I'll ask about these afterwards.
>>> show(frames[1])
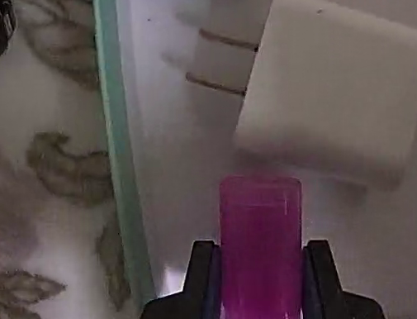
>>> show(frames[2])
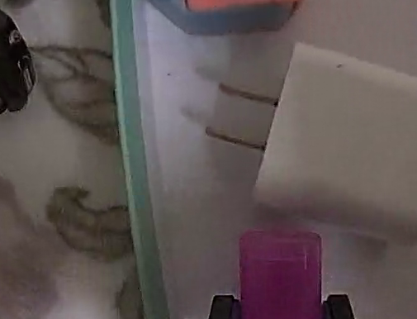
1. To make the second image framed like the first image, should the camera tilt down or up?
down
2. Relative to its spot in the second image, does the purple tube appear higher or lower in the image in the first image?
higher
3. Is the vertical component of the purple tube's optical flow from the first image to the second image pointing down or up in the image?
down
